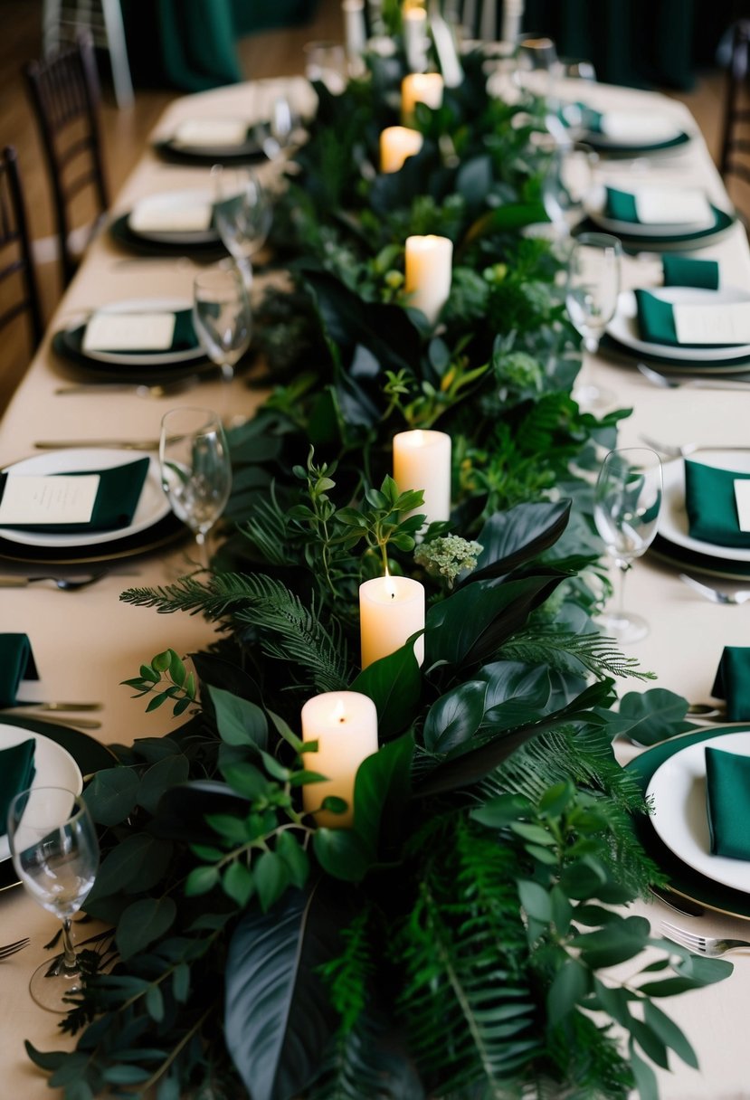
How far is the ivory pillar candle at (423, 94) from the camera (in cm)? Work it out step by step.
Edges: (411, 73), (411, 125)
True size across the line of sight ≈ 10.6 cm
Size in pixels = 125 - 73 = 52 px
Focal length ≈ 1190 px
Distance from the camera = focal length * true size / size in pixels = 1190 * 10.6 / 52 = 242.6 cm
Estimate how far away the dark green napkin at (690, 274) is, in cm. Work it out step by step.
Edges: (662, 270), (719, 274)
True size across the line of sight ≈ 10.3 cm
Size in pixels = sqrt((719 - 662)^2 + (274 - 270)^2) = 57 px
Distance from the camera = focal length * true size / size in pixels = 1190 * 10.3 / 57 = 215.0 cm
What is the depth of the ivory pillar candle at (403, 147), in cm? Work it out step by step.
Edges: (394, 126), (394, 172)
True size across the line of sight ≈ 8.7 cm
Size in pixels = 172 - 126 = 46 px
Distance from the camera = focal length * true size / size in pixels = 1190 * 8.7 / 46 = 225.1 cm
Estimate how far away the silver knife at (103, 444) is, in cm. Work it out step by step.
Edges: (33, 445), (158, 445)
True size across the line of sight ≈ 18.3 cm
Size in pixels = 158 - 33 = 125 px
Distance from the camera = focal length * true size / size in pixels = 1190 * 18.3 / 125 = 174.2 cm
